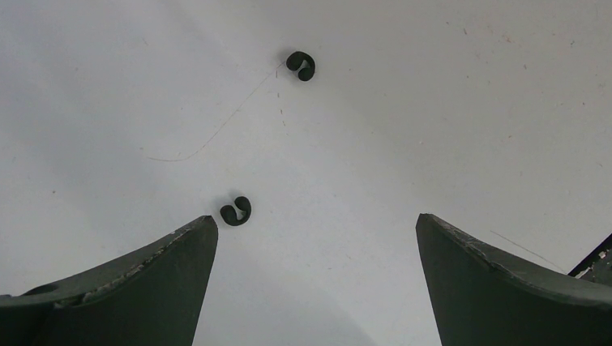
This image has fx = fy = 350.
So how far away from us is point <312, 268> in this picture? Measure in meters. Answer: 0.306
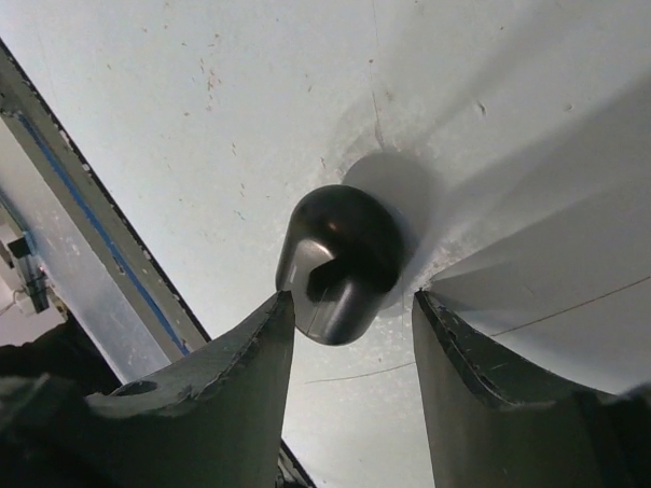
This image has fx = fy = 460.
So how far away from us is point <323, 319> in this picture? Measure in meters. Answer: 0.150
